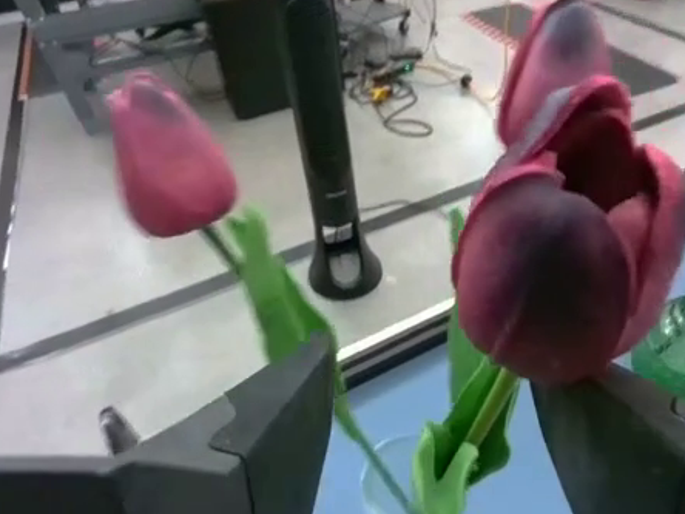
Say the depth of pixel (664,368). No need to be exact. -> Roughly 0.34 m
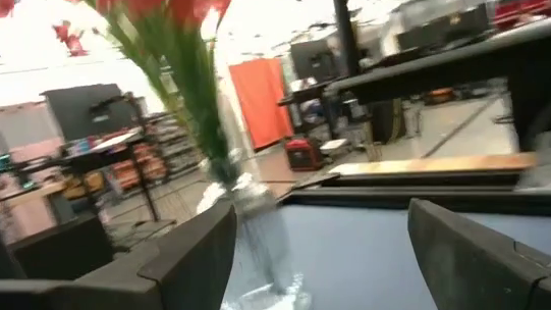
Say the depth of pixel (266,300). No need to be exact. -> Roughly 0.24 m
